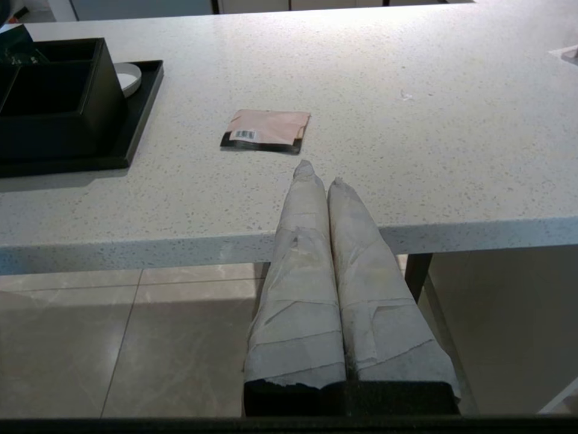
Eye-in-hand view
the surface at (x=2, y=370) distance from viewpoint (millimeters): 1168
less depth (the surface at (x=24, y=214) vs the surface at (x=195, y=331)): surface at (x=24, y=214)
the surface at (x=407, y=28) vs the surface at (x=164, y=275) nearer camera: surface at (x=407, y=28)
